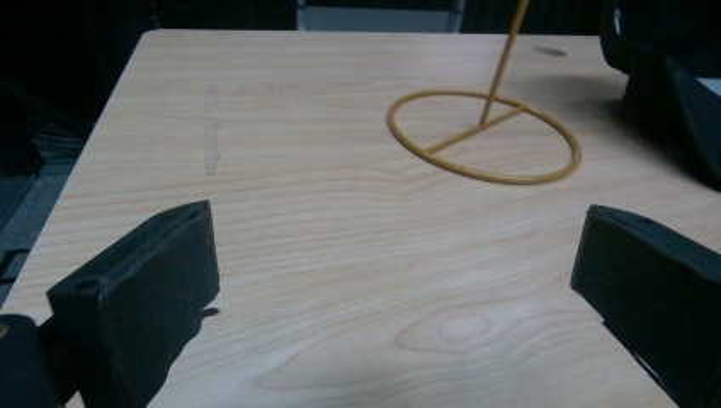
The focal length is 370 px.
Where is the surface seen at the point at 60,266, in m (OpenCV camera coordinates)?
(-0.138, 0.029, 0.168)

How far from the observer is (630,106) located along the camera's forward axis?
386 millimetres

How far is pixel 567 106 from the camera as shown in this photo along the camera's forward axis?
0.377m

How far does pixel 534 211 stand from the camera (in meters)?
0.228

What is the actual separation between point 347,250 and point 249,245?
0.050m

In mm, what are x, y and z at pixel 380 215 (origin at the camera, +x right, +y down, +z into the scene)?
(12, 7, 215)

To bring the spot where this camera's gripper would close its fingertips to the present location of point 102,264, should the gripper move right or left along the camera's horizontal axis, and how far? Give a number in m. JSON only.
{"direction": "left", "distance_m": 0.053}

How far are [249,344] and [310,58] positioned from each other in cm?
35.3

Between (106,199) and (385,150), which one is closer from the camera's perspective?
(106,199)

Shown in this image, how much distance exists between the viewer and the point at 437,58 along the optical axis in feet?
1.527

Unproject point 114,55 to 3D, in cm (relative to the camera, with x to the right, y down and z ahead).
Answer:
(-82.1, -49.9, 122.7)

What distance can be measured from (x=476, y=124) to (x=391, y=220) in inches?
6.19

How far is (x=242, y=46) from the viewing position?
1.425ft

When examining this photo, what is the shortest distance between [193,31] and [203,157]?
309 millimetres

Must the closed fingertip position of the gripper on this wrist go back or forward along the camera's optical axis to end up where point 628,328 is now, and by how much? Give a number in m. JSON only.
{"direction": "back", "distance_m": 0.037}

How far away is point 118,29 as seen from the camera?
119.2cm

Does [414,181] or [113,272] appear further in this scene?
[414,181]

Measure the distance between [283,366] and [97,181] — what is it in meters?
0.168

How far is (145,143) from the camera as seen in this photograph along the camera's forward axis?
0.254 meters

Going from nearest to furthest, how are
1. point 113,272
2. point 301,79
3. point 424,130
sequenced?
point 113,272 < point 424,130 < point 301,79

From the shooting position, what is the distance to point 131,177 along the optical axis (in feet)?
0.735

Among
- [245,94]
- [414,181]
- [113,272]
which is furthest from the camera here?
[245,94]

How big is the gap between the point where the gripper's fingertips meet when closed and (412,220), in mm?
103

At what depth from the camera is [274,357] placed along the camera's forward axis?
0.466 feet

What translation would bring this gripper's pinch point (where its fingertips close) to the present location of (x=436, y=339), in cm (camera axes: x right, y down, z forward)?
(2.2, 5.0, 4.2)

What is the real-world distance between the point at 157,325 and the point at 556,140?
1.080ft

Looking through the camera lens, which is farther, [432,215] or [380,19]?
[380,19]
